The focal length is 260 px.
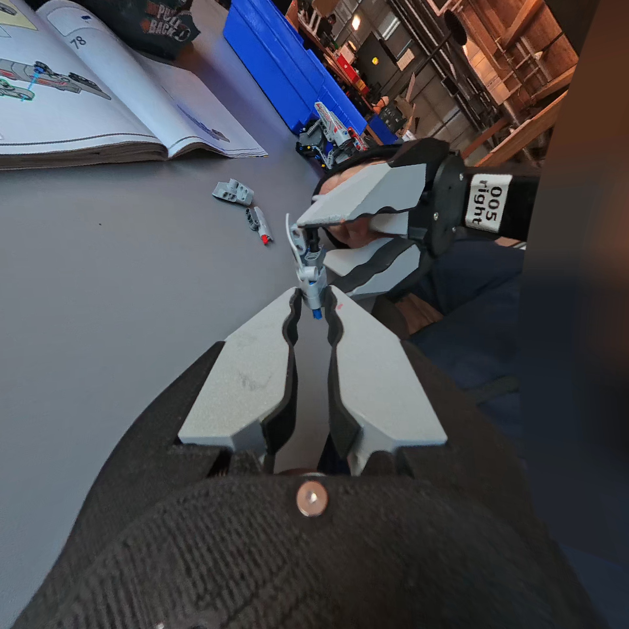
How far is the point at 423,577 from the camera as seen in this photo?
4.1cm

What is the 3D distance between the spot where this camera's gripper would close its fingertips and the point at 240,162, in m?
0.239

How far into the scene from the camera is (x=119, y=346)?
0.125 m

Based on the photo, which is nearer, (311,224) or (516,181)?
(311,224)

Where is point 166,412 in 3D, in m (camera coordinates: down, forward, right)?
(0.026, 0.070, -0.039)

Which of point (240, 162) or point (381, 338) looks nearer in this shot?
point (381, 338)

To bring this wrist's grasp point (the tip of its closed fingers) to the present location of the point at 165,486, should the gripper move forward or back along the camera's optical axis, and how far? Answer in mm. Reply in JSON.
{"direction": "back", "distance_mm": 97}

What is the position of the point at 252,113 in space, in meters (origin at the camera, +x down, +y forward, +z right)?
(-0.318, 0.418, -0.099)

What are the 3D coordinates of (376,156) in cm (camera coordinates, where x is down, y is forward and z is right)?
(-10.8, 18.1, 4.2)

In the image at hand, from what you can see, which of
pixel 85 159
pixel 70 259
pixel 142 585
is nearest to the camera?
pixel 142 585

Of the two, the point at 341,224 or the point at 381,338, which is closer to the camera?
the point at 381,338

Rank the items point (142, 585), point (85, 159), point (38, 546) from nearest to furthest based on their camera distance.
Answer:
point (142, 585) → point (38, 546) → point (85, 159)

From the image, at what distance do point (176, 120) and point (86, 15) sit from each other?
0.307ft

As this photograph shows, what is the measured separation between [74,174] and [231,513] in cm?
20.3

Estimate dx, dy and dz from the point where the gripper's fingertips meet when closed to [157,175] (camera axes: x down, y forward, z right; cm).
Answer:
(-9.1, 5.0, -12.0)

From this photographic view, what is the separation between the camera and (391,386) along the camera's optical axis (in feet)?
0.254

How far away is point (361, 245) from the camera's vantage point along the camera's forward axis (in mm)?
233

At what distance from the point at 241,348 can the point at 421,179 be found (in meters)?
0.158

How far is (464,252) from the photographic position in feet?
1.308

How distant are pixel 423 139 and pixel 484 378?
236mm

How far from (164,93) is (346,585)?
0.343m

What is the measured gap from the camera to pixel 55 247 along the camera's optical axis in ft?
0.420

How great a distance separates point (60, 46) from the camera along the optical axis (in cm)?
17.8

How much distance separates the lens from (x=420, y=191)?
175mm

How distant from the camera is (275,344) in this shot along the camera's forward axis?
93mm

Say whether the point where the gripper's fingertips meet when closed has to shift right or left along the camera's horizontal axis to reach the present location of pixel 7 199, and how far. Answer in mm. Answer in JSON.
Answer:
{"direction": "left", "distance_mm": 144}

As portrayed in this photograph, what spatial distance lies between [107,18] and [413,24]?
22.134 ft
